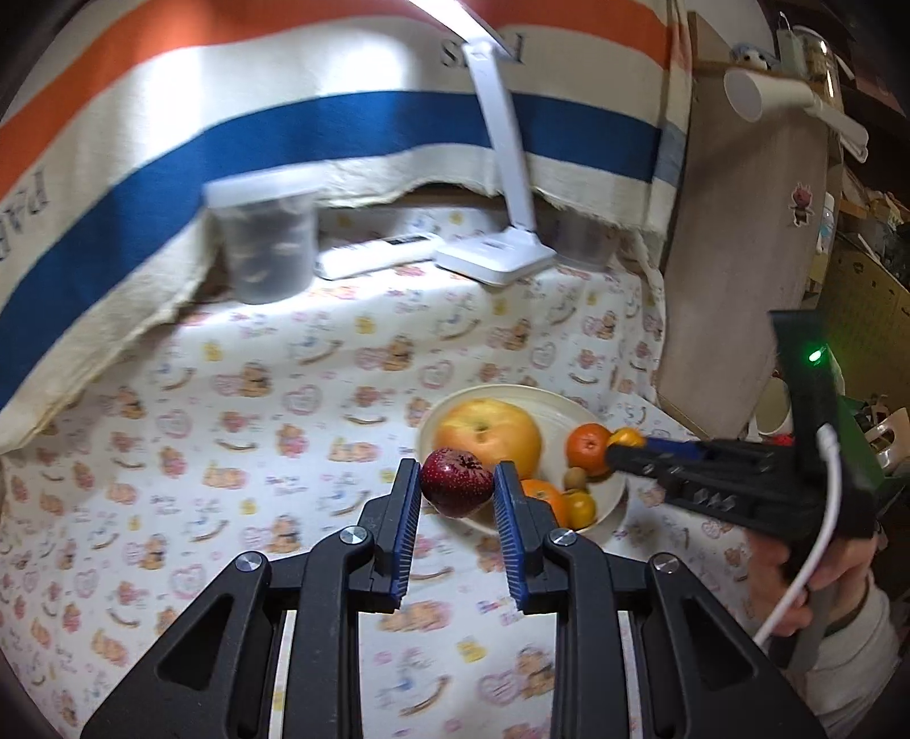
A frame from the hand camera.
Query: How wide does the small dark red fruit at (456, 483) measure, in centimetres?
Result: 2.5 cm
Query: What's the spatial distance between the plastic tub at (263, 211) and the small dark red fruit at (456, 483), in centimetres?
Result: 23.1 cm
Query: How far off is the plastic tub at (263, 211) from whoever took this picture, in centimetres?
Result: 20.7 cm
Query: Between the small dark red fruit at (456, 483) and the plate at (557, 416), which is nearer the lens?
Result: the small dark red fruit
